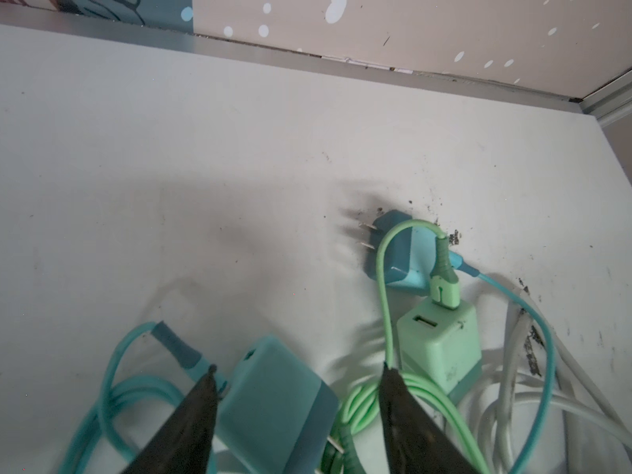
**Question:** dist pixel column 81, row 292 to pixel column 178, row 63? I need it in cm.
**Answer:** It's about 14.5 centimeters.

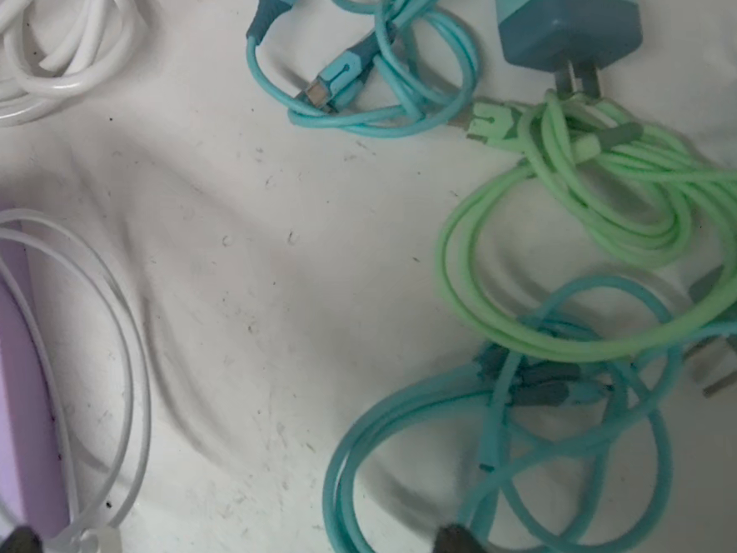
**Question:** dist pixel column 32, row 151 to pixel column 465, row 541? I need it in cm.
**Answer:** It's about 19.5 centimeters.

